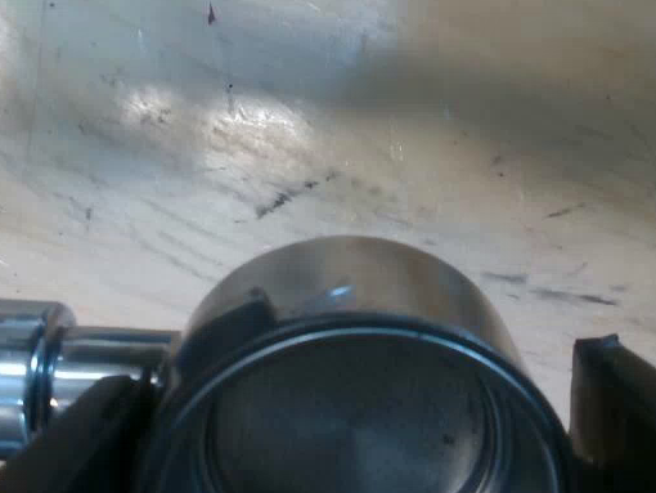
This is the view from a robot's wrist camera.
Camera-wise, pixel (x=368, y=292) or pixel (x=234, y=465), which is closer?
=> pixel (x=368, y=292)
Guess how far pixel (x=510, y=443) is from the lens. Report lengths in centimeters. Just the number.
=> 12
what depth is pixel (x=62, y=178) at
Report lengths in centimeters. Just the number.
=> 27
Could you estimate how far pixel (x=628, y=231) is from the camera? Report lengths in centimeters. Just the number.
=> 25
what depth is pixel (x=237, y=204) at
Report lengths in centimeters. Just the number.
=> 27
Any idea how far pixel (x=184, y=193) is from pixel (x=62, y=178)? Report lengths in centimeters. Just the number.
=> 4
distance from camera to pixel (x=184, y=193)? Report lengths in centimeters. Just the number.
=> 27
